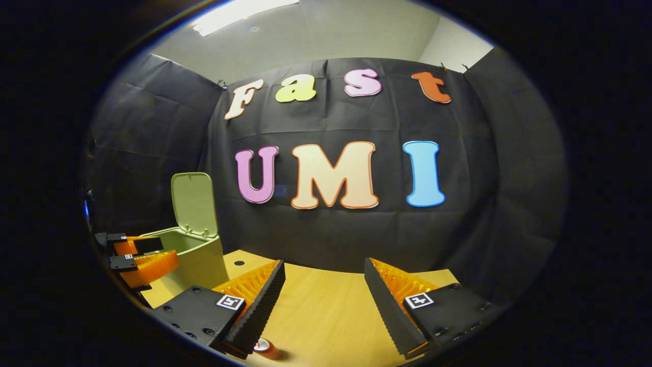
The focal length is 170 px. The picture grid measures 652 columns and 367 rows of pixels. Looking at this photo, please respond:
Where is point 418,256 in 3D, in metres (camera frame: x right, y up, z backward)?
(0.425, -0.354, -0.593)

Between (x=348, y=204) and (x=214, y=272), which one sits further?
(x=348, y=204)

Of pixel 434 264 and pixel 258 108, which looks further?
pixel 258 108

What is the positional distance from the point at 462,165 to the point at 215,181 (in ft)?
4.575

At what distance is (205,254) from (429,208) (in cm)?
81.3

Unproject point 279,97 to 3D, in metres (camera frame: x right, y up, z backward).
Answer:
(-0.271, 0.604, -0.787)

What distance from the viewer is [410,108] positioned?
0.629 m

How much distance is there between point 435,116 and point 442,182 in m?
0.374

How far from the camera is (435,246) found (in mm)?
573

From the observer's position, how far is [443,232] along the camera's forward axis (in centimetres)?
56.4

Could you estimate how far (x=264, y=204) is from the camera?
78.1 centimetres

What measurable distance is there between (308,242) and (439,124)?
91.9cm

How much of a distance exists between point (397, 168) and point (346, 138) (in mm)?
275

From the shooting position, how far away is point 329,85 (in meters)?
0.749

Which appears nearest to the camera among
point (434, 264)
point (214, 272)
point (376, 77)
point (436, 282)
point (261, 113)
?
point (214, 272)

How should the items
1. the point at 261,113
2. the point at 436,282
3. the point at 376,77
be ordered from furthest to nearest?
the point at 261,113
the point at 376,77
the point at 436,282

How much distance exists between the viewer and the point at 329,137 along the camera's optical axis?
0.723 metres

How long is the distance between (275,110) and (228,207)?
0.702 metres

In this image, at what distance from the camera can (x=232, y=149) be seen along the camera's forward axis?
0.840 meters

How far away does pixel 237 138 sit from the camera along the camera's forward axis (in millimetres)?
835

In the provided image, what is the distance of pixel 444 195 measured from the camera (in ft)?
1.874

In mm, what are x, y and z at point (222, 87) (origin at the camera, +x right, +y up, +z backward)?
(-839, 928, -859)

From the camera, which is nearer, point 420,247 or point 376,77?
point 420,247
